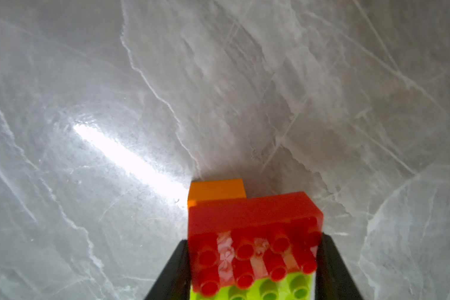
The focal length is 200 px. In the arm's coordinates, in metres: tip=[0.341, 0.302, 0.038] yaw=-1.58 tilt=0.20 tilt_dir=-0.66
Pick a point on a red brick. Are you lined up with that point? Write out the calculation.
Red brick: at (255, 217)
Going straight down, the gripper lands at: (237, 252)
Error right in the picture ≈ 0.009 m
Error up in the picture ≈ 0.016 m
Picture right, in the arm's axes = (cos(yaw), sin(yaw)) = (cos(-1.58), sin(-1.58)) = (-0.009, -1.000)
Picture up, in the arm's axes = (-sin(yaw), cos(yaw)) = (1.000, -0.009)
Move = error right × picture right + error up × picture up = 0.009 × (-0.009, -1.000) + 0.016 × (1.000, -0.009) = (0.016, -0.009) m
New position = tip + move = (0.341, 0.302) + (0.016, -0.009) = (0.357, 0.293) m
Distance to move = √(0.016² + (-0.009)²) = 0.018 m
Lined up (within 0.02 m)? 0.018 < 0.02, so yes
